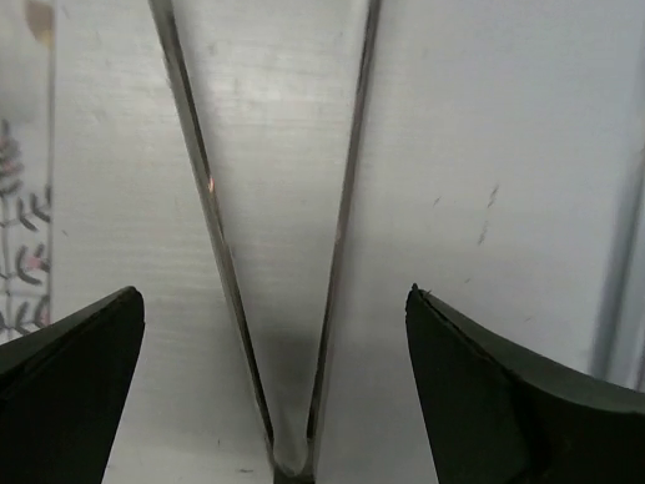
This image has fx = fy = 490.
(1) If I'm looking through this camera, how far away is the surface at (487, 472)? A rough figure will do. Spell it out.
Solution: four inches
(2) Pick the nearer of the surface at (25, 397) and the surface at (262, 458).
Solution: the surface at (25, 397)
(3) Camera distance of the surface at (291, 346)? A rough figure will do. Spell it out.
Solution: eight inches
